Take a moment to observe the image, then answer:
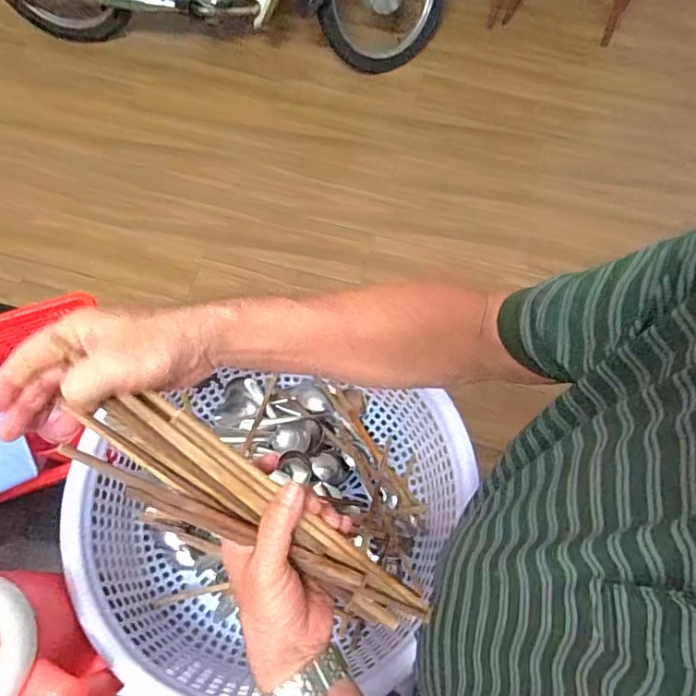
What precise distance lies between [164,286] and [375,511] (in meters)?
1.070

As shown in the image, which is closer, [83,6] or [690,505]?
[690,505]

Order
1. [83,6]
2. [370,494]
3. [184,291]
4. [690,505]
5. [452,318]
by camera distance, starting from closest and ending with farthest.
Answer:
[690,505] → [452,318] → [370,494] → [184,291] → [83,6]

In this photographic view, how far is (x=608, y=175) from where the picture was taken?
1.765 m

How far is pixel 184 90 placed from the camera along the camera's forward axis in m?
1.813

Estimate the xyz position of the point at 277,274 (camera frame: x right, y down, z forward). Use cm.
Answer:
(-20.8, -21.6, 158.3)

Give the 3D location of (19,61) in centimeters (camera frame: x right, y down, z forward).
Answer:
(-111.0, -97.0, 181.6)

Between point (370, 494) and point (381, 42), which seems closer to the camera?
point (370, 494)

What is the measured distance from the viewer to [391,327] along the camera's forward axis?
0.411m

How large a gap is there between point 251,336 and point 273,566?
0.160 metres

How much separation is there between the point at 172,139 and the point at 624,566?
1.858 meters

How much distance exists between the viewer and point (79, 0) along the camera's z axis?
1.679m

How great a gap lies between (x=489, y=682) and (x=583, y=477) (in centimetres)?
13.2

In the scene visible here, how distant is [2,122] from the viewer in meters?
1.751

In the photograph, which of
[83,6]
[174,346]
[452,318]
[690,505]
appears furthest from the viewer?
[83,6]

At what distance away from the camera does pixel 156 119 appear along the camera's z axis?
1.797 meters

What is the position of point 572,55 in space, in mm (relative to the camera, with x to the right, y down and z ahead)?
(826, -1074, 1972)

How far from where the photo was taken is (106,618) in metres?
0.532

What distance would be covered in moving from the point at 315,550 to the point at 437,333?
186 mm

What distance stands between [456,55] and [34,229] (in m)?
1.564

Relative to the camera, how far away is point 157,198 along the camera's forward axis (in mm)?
1690

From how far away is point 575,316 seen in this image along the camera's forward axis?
0.342m
